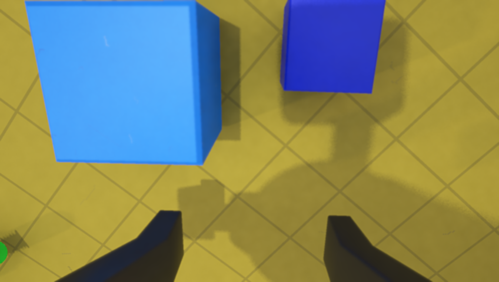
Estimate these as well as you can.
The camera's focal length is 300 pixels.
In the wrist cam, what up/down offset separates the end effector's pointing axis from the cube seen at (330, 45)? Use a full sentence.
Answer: To line the gripper up with the cube seen at (330, 45) in its own frame, it must move 0.063m up.
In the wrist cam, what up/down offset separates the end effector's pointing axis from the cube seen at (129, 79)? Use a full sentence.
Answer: To line the gripper up with the cube seen at (129, 79) in its own frame, it must move 0.054m up.
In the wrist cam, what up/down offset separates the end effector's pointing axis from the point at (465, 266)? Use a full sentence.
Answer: To line the gripper up with the point at (465, 266) in its own frame, it must move 0.039m down.
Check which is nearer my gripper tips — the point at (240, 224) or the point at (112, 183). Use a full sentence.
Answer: Of the point at (112, 183) and the point at (240, 224), the fingertips are closer to the point at (240, 224).
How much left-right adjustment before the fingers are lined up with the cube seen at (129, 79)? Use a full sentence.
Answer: I need to move sideways to line up with the cube seen at (129, 79), and the move is 0.034m to the left.
